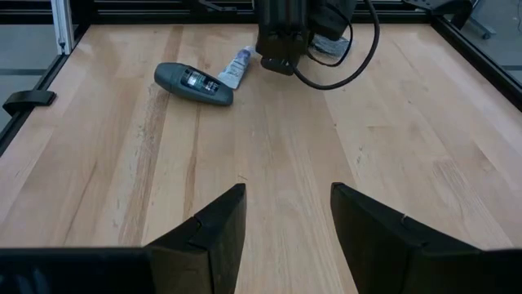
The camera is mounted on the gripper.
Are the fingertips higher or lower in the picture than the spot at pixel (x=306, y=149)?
lower

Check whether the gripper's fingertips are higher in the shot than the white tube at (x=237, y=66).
no

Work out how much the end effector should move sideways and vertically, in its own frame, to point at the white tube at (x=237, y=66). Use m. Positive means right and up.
-0.052, 0.031

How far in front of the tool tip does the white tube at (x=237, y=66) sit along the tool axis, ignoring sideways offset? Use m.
0.351

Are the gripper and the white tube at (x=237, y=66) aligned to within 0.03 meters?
no

